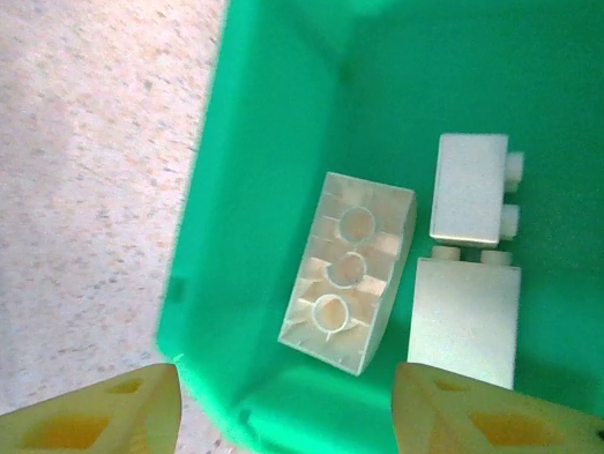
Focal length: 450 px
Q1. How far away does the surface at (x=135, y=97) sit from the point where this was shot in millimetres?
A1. 250 mm.

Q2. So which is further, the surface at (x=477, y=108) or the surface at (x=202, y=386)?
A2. The surface at (x=477, y=108).

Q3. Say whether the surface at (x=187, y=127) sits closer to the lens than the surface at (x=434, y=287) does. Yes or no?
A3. No.

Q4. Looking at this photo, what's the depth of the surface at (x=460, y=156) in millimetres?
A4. 137 mm.

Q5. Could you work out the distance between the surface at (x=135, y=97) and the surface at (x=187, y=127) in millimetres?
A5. 46 mm.

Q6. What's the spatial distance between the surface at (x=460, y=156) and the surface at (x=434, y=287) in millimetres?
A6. 43 mm.

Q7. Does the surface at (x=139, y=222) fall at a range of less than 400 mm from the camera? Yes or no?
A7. Yes.

